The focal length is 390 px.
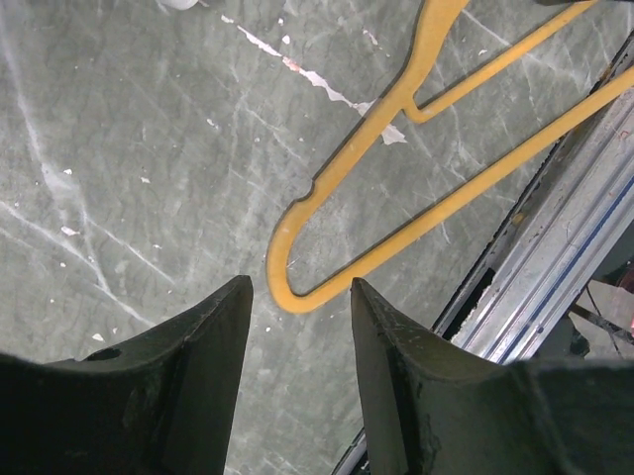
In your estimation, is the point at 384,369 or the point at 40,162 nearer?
the point at 384,369

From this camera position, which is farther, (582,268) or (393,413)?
(582,268)

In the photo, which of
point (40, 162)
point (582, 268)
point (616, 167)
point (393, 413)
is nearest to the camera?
point (393, 413)

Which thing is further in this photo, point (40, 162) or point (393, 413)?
point (40, 162)

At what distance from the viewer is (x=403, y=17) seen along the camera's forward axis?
0.215 meters

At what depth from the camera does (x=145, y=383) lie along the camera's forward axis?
2.46 inches

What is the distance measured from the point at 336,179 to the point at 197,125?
0.084 m

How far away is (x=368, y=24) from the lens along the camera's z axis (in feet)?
0.694

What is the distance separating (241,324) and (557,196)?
0.267m

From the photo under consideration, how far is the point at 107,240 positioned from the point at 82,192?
0.029 m

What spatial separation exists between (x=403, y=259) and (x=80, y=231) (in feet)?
0.654

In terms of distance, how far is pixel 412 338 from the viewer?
0.091m

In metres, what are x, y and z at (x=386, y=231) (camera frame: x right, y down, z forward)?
(0.047, -0.006, 0.259)

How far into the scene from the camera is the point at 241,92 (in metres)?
0.206

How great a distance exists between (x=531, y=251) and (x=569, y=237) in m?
0.035

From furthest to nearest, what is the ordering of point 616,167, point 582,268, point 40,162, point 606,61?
point 582,268 > point 616,167 > point 606,61 > point 40,162

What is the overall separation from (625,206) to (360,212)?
22.8cm

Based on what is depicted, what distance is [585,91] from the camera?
26.4 centimetres

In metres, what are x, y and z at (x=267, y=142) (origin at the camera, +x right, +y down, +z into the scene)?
(-0.027, -0.055, 0.219)

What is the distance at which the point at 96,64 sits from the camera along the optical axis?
0.185 m

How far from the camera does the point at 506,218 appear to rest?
11.31 inches

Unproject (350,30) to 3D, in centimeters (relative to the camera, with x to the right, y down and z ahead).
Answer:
(1.9, -11.5, 21.0)

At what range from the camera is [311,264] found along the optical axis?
0.253 meters
